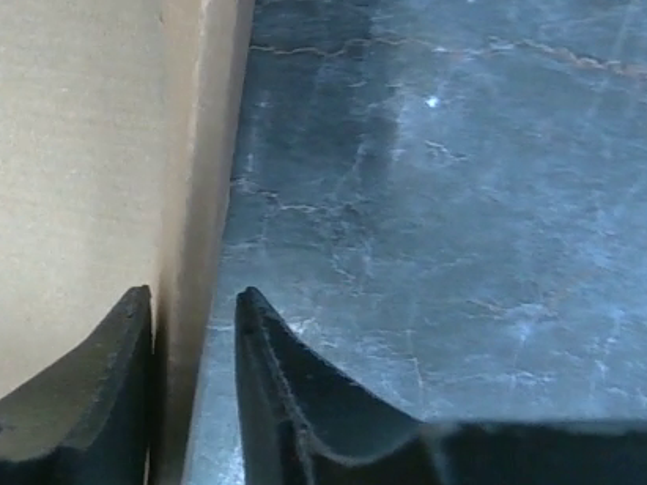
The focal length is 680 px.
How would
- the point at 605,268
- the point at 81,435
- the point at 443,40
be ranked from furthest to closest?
the point at 605,268 > the point at 443,40 > the point at 81,435

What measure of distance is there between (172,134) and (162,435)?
0.206 ft

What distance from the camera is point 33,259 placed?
0.539ft

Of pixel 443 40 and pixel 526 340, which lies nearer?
pixel 443 40

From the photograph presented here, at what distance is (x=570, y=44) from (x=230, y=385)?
0.376ft

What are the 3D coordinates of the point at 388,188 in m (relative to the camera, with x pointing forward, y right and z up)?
(0.164, 0.014, 0.013)

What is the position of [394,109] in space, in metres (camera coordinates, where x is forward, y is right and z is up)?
(0.157, 0.015, 0.030)

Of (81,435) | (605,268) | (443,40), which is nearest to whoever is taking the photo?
(81,435)

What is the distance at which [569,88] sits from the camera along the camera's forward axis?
15.7 centimetres

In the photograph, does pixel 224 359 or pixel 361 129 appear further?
pixel 224 359

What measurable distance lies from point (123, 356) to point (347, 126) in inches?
3.21

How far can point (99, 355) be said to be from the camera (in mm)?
98

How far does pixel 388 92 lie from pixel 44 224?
88 millimetres

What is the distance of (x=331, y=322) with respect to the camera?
0.582ft

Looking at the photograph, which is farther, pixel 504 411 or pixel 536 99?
pixel 504 411

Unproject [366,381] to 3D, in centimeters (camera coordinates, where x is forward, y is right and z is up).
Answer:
(18.4, 1.0, -3.6)

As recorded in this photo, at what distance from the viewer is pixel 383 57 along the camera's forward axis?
15.3cm

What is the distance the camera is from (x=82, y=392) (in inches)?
3.33

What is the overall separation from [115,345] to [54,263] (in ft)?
0.238

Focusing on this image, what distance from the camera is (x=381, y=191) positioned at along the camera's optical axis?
165 millimetres

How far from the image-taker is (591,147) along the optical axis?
16.2 centimetres

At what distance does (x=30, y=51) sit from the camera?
14.6cm

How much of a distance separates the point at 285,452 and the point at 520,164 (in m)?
0.115
